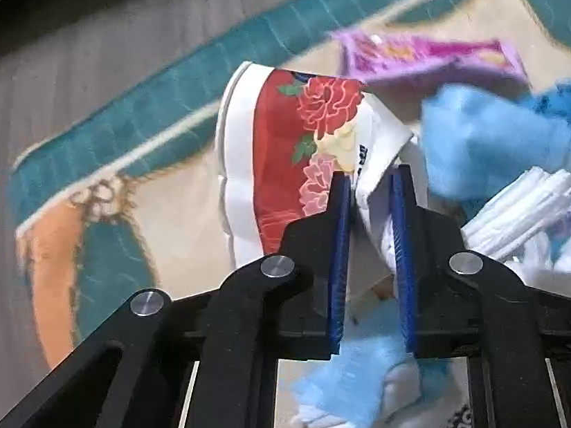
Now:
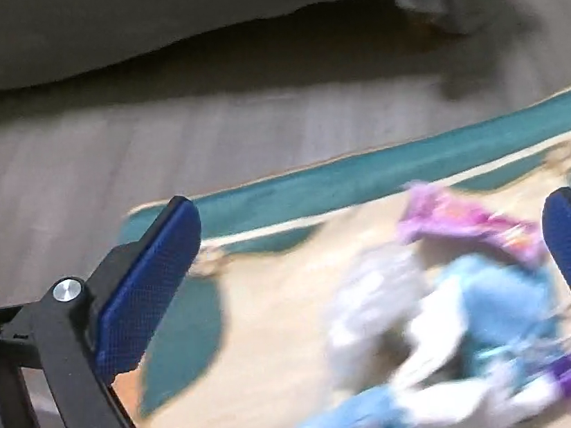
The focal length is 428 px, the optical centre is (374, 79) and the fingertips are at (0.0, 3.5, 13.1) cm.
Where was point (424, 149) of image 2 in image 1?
out of view
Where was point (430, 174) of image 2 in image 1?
[355, 14]
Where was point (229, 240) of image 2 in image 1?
[127, 161]
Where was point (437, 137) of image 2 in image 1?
out of view
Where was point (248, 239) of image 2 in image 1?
[150, 152]
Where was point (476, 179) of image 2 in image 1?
[415, 9]
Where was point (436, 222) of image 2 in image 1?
[384, 67]
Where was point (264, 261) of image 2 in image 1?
[177, 174]
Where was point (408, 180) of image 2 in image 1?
[329, 27]
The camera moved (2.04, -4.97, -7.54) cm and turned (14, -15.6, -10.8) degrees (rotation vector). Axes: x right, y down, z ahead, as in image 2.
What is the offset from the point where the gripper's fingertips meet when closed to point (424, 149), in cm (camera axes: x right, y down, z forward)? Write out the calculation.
Match in image 1: out of view, so can't triangulate
Depth by eye ≈ 36.9 cm
Right of the camera ≈ 4.4 cm
Down from the camera ≈ 6.2 cm
From the fingertips = (right, down, depth) - fingertips = (4.4, 6.2, 36.9) - (0.0, 3.5, 13.1) = (4.4, 2.7, 23.8) cm
Between the fingers? no
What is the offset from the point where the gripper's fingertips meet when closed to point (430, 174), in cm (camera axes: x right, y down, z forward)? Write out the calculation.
Match in image 1: (355, 14)
Lens distortion: small
Corrected for the turn = (355, 14) rotated by (-14, 15.6, 10.8) degrees = (476, 128)
Shift in x = 476 - 430 = 46 px
Pixels from centre = 476 - 374 = 102 px
Depth = (focal length × move right - pixels from centre × move ahead) / shift = (428 × 2.04 - 102 × (-7.54)) / 46 = (873.12 - (-769.08)) / 46 = 1642.2 / 46 = 35.7 cm
Right of the camera ≈ 4.8 cm
Down from the camera ≈ 8.2 cm
From the fingertips = (right, down, depth) - fingertips = (4.8, 8.2, 35.7) - (0.0, 3.5, 13.1) = (4.8, 4.7, 22.6) cm
Between the fingers? no
